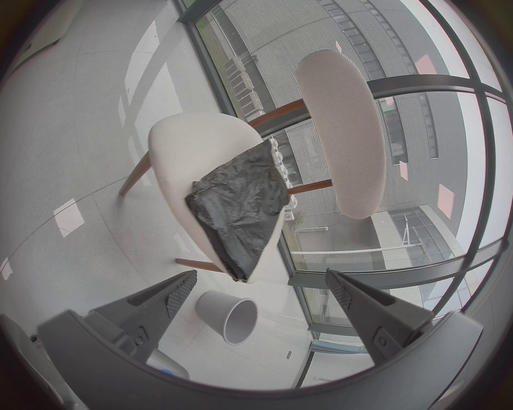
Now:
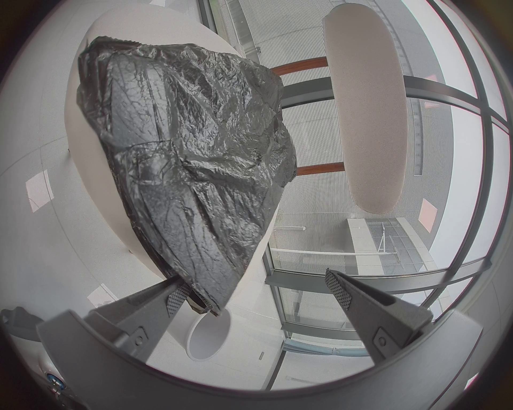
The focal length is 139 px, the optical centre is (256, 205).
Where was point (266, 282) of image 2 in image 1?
[289, 283]
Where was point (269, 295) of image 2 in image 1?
[294, 296]
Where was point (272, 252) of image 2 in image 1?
[294, 255]
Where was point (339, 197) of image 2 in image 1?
hidden
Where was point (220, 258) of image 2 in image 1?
[244, 255]
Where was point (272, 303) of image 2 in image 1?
[296, 302]
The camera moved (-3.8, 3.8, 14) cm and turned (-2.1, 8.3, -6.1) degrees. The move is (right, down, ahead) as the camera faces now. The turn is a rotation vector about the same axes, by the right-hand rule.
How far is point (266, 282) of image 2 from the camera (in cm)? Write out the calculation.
In image 1: (289, 283)
Lens distortion: too large to triangulate
Estimated depth ≈ 125.6 cm
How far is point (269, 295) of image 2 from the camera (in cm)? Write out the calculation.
In image 1: (294, 296)
Lens distortion: too large to triangulate
Estimated depth ≈ 134.5 cm
